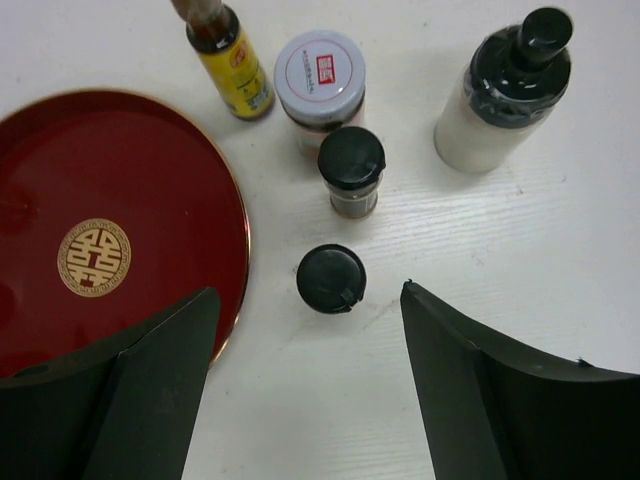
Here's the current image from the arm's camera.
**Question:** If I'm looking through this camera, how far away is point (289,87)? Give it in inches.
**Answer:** 10.2 inches

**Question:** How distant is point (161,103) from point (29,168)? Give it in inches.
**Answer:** 5.9 inches

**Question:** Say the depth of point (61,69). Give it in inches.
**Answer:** 15.2 inches

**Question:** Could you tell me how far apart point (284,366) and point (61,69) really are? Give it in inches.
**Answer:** 14.2 inches

